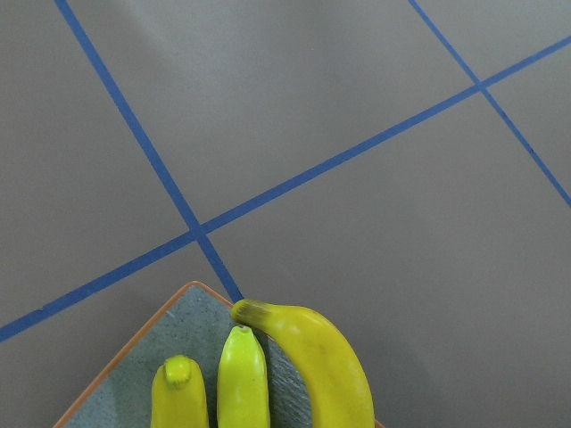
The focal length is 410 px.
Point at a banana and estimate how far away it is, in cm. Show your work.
Location: (243, 406)
Edges: (218, 377), (266, 377)
Size in pixels = 266 - 218 = 48 px
True size ≈ 3.1 cm
Distance from the camera = focal length · true size / size in pixels = 410 · 3.1 / 48 = 26.5 cm
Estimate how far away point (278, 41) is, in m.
0.46
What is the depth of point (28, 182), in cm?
34.4
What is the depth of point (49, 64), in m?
0.38
